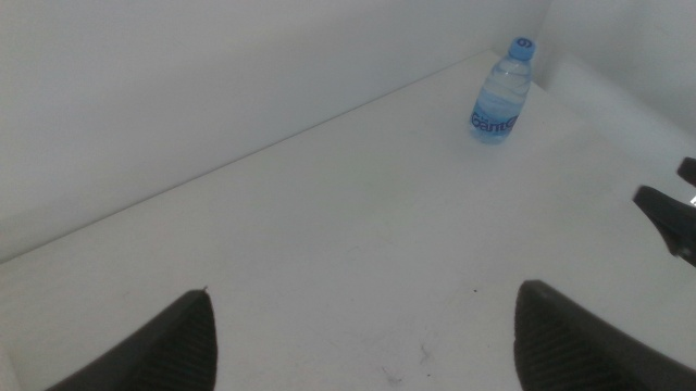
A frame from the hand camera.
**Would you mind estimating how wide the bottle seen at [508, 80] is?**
roughly 0.06 m

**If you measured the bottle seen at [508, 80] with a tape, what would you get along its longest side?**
roughly 0.16 m

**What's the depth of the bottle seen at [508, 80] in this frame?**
roughly 0.66 m

